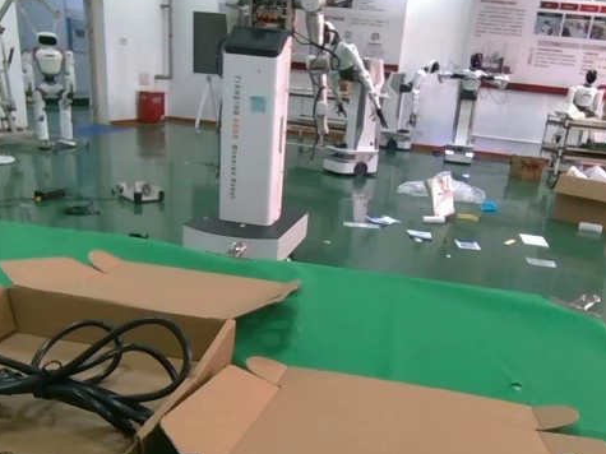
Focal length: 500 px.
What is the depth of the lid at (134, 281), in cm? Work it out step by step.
True size ≈ 30.9 cm
Opposite edges: (0, 261), (274, 303)
Apparent size = √((274 - 0)² + (303 - 261)²) = 277 px
Depth = focal length · true size / apparent size = 500 · 30.9 / 277 = 55.8 cm
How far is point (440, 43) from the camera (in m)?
6.438
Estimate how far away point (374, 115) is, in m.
5.606
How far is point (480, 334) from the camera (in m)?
0.623
